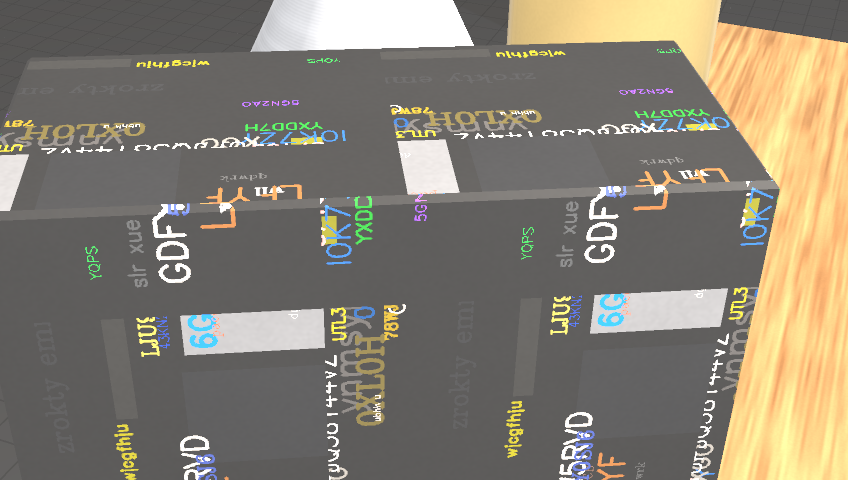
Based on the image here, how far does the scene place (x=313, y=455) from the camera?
16.0cm

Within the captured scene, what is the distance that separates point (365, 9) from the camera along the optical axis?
202 mm

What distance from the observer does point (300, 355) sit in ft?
0.493

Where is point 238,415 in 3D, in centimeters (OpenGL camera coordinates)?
(-2.4, -2.3, -15.4)

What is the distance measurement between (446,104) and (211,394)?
1.94 inches

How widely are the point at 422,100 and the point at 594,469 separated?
0.057 m

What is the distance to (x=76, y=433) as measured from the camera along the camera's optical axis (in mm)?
153

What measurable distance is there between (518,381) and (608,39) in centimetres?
13.1

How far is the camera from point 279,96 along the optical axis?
6.33 inches

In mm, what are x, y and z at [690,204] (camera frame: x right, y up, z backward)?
(32, 4, -144)

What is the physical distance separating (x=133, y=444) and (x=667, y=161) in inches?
3.07

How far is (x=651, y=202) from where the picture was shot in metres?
0.143

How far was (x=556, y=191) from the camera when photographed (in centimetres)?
14.2

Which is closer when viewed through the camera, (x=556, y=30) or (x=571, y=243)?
(x=571, y=243)

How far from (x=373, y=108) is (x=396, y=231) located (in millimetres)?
24

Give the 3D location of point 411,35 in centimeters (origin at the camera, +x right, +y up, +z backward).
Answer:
(-0.2, 3.5, -20.5)

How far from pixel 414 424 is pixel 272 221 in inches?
1.47

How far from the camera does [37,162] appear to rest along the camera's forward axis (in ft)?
0.474

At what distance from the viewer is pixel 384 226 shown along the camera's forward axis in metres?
0.141

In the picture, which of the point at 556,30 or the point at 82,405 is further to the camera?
the point at 556,30
